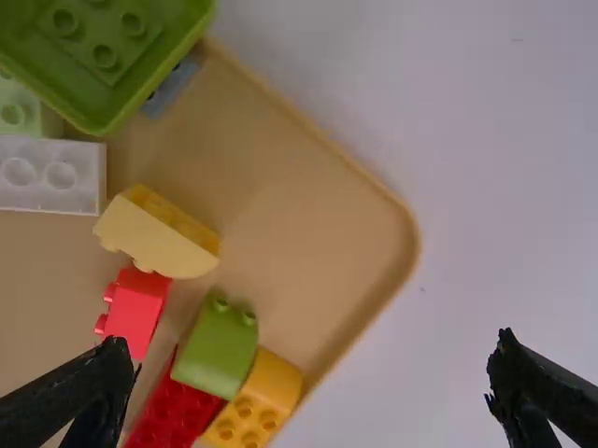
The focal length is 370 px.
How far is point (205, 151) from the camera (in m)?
0.18
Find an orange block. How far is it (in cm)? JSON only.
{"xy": [257, 401], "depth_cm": 19.5}
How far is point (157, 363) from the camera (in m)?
0.20
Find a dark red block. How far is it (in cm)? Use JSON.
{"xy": [173, 412], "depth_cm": 18.7}
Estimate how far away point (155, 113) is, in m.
0.16
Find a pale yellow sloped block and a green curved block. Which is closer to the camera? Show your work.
Pale yellow sloped block: at (159, 232), depth ≈ 15.3 cm
Green curved block: at (216, 350), depth ≈ 17.7 cm
Comparison: 15.3 < 17.7
Closer to the camera: pale yellow sloped block
